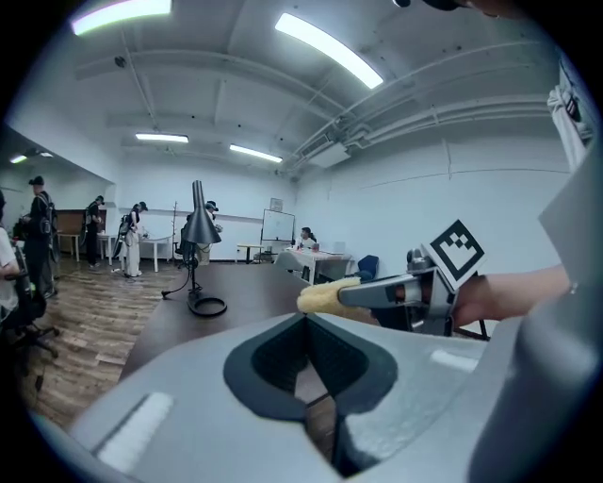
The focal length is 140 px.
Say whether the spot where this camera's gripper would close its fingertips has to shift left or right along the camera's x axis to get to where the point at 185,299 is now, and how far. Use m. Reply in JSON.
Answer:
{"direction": "left", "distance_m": 0.522}

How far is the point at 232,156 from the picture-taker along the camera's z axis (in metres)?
3.44

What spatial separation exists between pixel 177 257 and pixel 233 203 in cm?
217.0

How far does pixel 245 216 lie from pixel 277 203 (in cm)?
114.4

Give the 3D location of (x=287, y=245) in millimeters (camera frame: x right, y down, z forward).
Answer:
(-528, 98, 4808)

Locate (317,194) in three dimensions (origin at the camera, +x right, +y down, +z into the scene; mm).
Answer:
(382, -1344, 3843)

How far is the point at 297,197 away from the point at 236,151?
7.762 feet

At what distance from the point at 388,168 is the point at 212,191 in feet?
14.18

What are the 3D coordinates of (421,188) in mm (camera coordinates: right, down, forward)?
(1765, -818, 1689)

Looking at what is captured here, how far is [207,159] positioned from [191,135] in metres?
0.92

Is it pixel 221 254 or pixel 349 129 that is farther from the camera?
pixel 221 254

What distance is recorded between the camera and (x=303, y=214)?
433.4cm

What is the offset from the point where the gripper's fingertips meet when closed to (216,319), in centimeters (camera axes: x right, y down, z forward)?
(-31.7, 21.8, 31.3)

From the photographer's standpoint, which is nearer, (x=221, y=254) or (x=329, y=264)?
(x=329, y=264)

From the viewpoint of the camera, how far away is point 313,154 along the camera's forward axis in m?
2.84

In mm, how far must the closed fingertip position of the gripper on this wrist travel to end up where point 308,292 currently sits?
110

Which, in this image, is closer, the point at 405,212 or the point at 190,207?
the point at 405,212

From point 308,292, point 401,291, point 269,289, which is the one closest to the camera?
point 401,291

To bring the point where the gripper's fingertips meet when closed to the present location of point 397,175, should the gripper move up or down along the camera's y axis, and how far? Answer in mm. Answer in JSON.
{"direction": "up", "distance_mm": 1186}

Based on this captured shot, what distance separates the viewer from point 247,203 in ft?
13.40

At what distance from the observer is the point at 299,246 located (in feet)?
9.09

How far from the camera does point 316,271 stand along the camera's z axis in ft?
11.77

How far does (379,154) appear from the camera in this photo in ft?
7.51

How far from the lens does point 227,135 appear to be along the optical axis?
2.54 m

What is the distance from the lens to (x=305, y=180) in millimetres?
4376

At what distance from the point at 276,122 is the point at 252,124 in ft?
1.85

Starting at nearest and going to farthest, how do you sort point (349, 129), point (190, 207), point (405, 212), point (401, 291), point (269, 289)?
point (401, 291) → point (269, 289) → point (405, 212) → point (349, 129) → point (190, 207)
